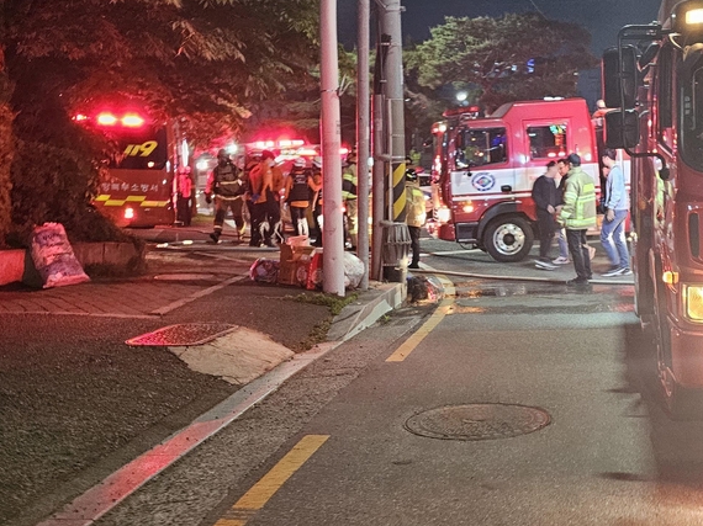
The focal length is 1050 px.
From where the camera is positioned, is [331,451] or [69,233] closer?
[331,451]

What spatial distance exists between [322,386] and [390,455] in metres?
2.19

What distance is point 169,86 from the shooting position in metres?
15.0

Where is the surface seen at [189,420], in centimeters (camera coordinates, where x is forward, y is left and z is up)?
(729, 105, -103)

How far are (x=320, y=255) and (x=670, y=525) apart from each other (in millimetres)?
9070

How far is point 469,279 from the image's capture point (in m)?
16.1

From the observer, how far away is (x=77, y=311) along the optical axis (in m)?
11.5

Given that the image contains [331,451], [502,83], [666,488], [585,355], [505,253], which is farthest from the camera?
[502,83]

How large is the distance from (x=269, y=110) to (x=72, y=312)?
130 ft

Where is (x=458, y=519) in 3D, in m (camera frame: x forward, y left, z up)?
(4.91, -0.50, -1.18)

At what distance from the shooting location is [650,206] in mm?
7631

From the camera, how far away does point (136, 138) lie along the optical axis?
2451cm

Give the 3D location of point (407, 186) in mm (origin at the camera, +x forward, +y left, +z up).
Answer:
(14687, -786, 1065)

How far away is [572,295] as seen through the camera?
13.3m

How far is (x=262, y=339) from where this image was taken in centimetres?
993

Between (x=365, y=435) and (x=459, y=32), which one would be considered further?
(x=459, y=32)

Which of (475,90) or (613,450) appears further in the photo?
(475,90)

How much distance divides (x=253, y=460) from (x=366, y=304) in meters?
5.75

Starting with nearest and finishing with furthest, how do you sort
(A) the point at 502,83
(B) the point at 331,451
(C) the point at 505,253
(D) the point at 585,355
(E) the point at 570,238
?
1. (B) the point at 331,451
2. (D) the point at 585,355
3. (E) the point at 570,238
4. (C) the point at 505,253
5. (A) the point at 502,83

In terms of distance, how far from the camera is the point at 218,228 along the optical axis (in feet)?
74.1

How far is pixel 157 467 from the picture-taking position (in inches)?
244

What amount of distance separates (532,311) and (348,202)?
11.0 m

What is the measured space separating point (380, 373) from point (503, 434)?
2319 mm
